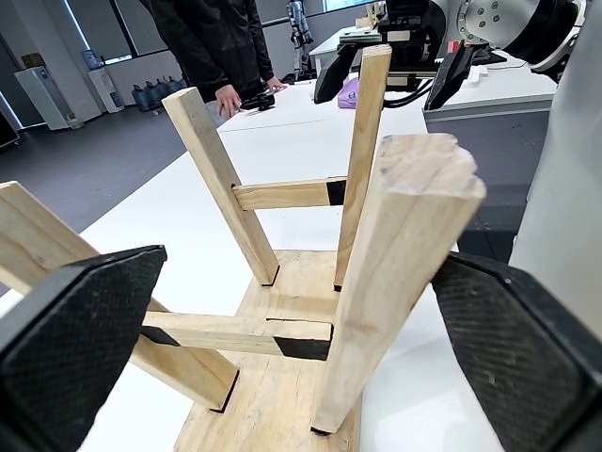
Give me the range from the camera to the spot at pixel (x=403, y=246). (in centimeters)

6.7

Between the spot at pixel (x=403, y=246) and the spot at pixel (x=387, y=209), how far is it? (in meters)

0.011

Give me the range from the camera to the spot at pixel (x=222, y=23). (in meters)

0.962

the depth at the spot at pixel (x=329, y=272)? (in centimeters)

35.0

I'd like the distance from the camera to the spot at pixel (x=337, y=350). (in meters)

0.114

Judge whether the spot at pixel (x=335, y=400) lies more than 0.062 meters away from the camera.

Yes.

